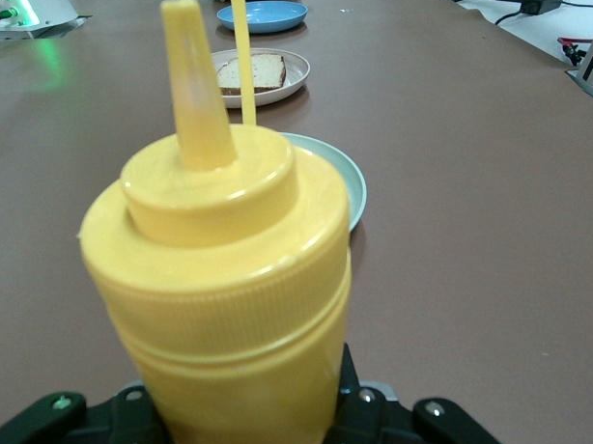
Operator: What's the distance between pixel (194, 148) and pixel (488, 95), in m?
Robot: 0.558
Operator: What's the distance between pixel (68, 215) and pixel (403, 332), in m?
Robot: 0.313
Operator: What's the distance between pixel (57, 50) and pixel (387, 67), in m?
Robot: 0.646
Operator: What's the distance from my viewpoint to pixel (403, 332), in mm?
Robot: 245
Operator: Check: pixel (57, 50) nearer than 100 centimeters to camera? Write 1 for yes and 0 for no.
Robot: 1
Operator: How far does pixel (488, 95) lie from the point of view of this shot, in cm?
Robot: 52.3
